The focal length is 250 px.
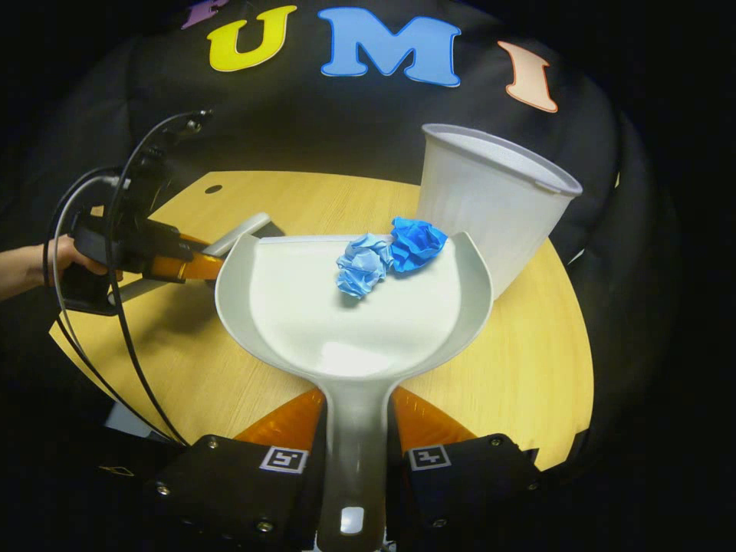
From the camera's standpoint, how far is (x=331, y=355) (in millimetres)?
157

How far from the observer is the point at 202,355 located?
0.230 m

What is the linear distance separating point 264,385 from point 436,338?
186 millimetres

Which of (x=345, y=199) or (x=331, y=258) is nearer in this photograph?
(x=331, y=258)

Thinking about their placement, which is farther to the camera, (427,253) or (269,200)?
(269,200)

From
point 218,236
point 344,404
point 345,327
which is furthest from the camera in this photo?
point 218,236

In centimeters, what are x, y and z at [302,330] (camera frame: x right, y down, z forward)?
(-4.6, 4.3, 16.6)

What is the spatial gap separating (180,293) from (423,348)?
33.7cm

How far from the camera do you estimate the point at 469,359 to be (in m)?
0.260

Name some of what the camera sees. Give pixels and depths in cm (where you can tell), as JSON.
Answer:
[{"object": "grey dustpan", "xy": [347, 322], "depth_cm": 17.0}, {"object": "white ribbed bin", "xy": [490, 203]}]

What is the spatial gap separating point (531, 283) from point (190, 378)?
0.528 metres

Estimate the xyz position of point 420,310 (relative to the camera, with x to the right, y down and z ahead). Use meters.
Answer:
(0.038, 0.029, 0.174)

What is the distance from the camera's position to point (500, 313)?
12.22 inches

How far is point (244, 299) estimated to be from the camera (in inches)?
6.57

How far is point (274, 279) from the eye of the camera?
7.25 inches

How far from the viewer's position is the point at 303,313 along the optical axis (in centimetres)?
17.3

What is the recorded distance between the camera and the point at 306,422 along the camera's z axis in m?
0.092

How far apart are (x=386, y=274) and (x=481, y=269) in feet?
0.239
